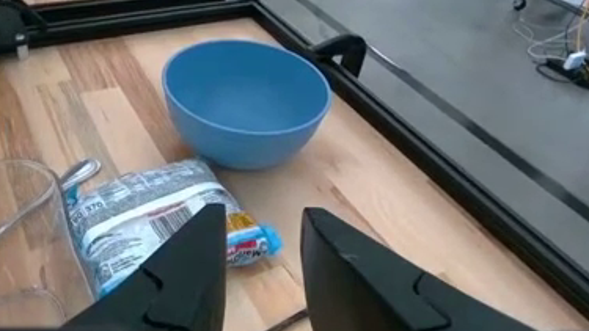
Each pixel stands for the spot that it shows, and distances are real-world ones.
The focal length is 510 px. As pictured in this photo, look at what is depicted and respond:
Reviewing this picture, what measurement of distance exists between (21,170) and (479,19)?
3.251 metres

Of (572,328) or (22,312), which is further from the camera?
(572,328)

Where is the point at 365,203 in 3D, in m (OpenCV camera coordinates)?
(0.060, 0.033, 0.469)

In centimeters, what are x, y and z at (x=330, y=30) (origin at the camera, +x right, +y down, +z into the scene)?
(18.6, -72.8, 277.9)

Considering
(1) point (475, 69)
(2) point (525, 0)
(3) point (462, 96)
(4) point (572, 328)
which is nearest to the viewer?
(4) point (572, 328)

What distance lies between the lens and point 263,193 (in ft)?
1.486

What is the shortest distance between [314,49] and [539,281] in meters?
0.331

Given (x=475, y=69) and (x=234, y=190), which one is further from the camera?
(x=475, y=69)

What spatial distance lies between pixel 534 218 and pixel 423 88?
0.809 metres

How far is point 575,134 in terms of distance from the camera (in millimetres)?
2436

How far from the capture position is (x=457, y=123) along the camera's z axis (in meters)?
2.325

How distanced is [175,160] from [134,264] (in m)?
0.155

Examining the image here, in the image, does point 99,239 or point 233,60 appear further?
point 233,60

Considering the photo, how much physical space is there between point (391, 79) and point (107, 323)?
2.539 metres

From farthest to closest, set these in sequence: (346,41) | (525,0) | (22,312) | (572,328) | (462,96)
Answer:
(525,0) > (462,96) > (346,41) > (572,328) > (22,312)

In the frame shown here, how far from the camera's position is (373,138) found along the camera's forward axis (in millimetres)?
546

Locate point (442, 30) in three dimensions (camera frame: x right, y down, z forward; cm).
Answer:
(82.8, -77.5, 303.3)

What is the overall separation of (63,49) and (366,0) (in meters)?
2.839

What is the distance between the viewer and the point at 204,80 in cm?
49.3

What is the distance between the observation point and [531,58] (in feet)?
9.651

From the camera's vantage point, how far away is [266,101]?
1.665 ft

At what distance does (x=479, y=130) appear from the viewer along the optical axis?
231.4 centimetres

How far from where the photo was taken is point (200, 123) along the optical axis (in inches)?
15.71
